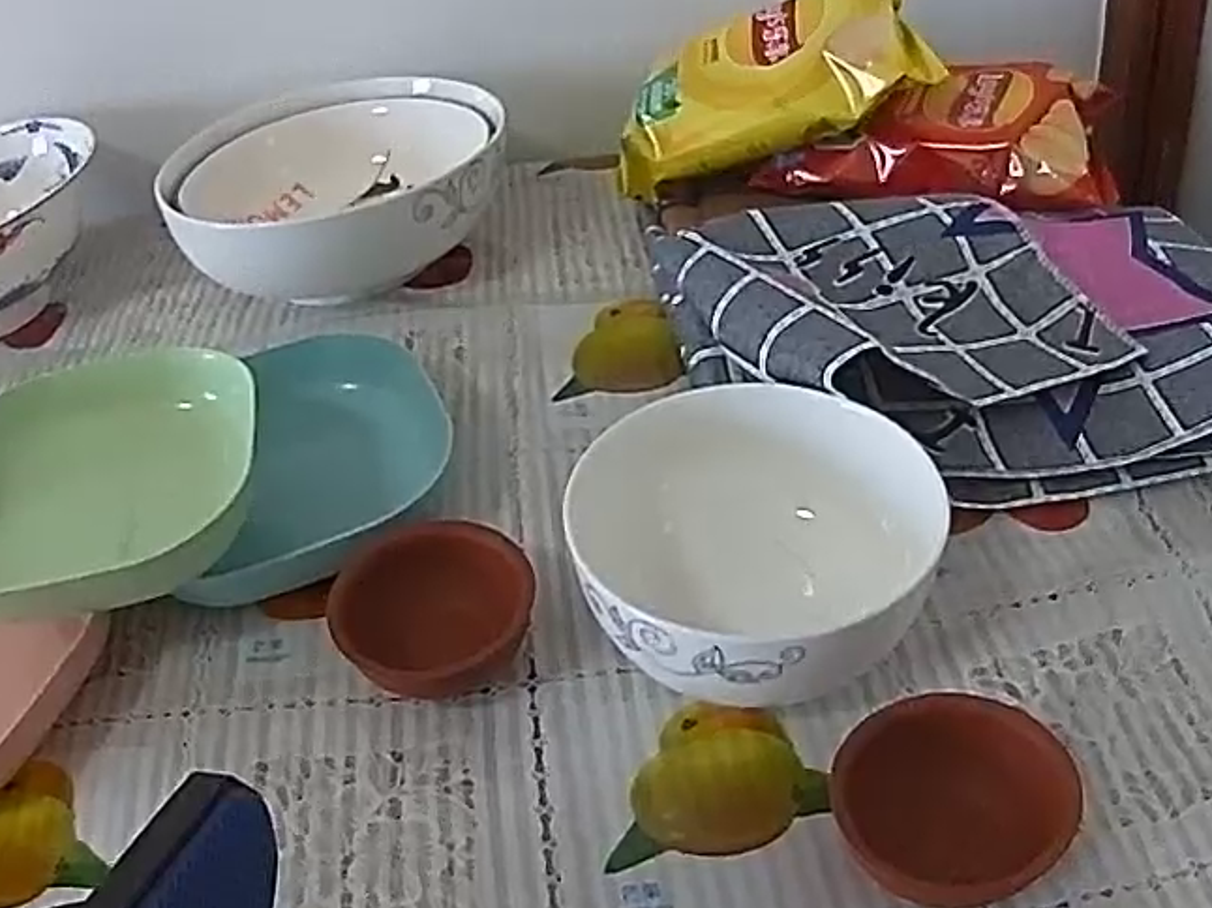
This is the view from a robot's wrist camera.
**Question:** Pretend the robot grabs the teal plate at (344, 458) and brings it to the white bowl at (757, 537). Does the gripper carry it left or right in the frame?
**Answer:** right

**Question:** For the teal plate at (344, 458) to end up at the light green square plate at (85, 481), does it shift right or left?
**Answer:** left

**Question:** Toward the folded checked cloth at (991, 327): must the teal plate at (344, 458) shift left or right in the frame?
**Answer:** right

**Question:** Estimate the width of the white bowl at (757, 537): is it below 0.066 m?
**Answer:** no

**Question:** On screen, is the folded checked cloth at (991, 327) positioned down or up compared with the white bowl at (757, 537)?
**Answer:** up

**Question:** Is the light green square plate at (85, 481) located up or down from the folded checked cloth at (991, 327), as seen in the picture?
**Answer:** down

